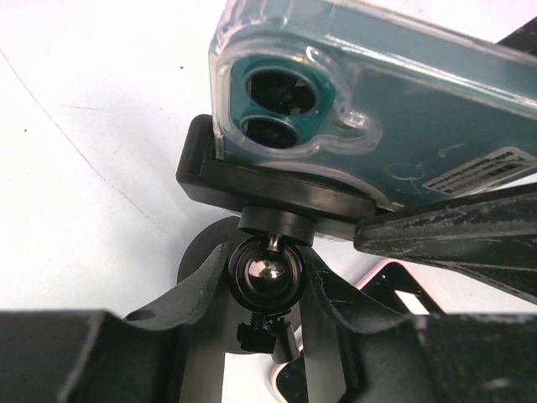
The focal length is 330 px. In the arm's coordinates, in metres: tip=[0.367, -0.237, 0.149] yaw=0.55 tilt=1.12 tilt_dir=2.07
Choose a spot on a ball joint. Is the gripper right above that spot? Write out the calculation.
Ball joint: at (264, 270)
Where the gripper would land: (267, 243)
Error right in the image ≈ -0.004 m
Error up in the image ≈ -0.014 m
Image right, in the arm's axes = (cos(yaw), sin(yaw)) = (cos(0.55), sin(0.55)) = (0.853, 0.523)
Image up, in the arm's axes = (-sin(yaw), cos(yaw)) = (-0.523, 0.853)
Move = error right * image right + error up * image up = -0.004 * (0.853, 0.523) + (-0.014) * (-0.523, 0.853) = (0.004, -0.014) m
New position = tip + move = (0.367, -0.237) + (0.004, -0.014) = (0.371, -0.251) m
Length of the move = sqrt(0.004^2 + (-0.014)^2) = 0.015 m
Lined up (within 0.02 m)? 0.015 < 0.02, so yes
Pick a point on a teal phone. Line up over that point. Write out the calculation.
Teal phone: at (377, 109)
Where the gripper would land: (267, 243)
Error right in the image ≈ 0.020 m
Error up in the image ≈ 0.022 m
Image right, in the arm's axes = (cos(yaw), sin(yaw)) = (cos(0.55), sin(0.55)) = (0.853, 0.523)
Image up, in the arm's axes = (-sin(yaw), cos(yaw)) = (-0.523, 0.853)
Move = error right * image right + error up * image up = 0.020 * (0.853, 0.523) + 0.022 * (-0.523, 0.853) = (0.006, 0.029) m
New position = tip + move = (0.367, -0.237) + (0.006, 0.029) = (0.373, -0.208) m
Length of the move = sqrt(0.006^2 + 0.029^2) = 0.030 m
Already lined up (within 0.02 m)? 0.030 >= 0.02, so no
